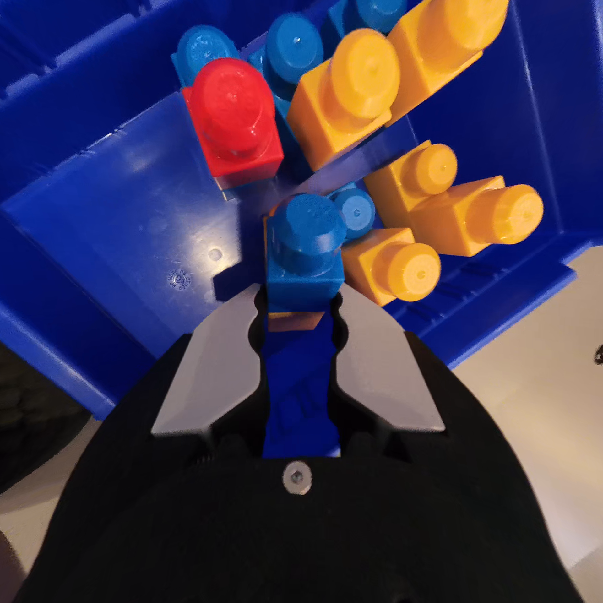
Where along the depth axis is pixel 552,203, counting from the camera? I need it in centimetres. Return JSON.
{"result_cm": 14.5}

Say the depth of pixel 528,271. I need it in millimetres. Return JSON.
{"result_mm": 143}

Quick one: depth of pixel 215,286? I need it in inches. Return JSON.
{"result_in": 7.4}

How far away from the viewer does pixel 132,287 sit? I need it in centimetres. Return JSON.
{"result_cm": 17.7}

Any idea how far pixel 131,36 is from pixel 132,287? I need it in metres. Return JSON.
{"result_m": 0.133}

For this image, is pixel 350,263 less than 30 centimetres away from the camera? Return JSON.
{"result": true}

